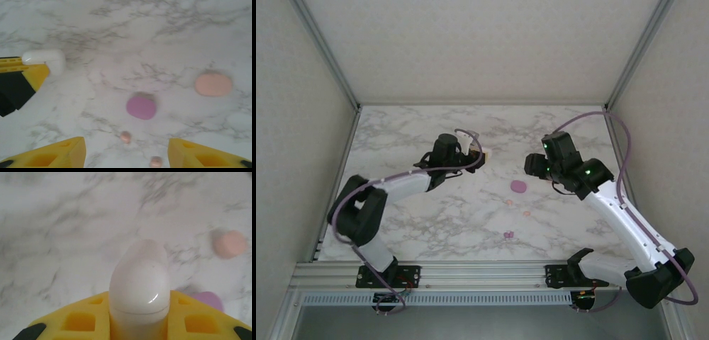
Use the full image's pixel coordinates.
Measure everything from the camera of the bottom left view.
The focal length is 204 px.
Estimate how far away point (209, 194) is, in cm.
41.0
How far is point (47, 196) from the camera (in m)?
0.252
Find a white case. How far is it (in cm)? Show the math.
Location: (139, 288)
Edges: (109, 302), (170, 302)
Size in the image = 170 - 109 = 61 px
True size ≈ 2.0 cm
Depth = focal length * true size / size in the image = 204 * 2.0 / 61 = 6.7 cm
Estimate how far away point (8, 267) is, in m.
0.197
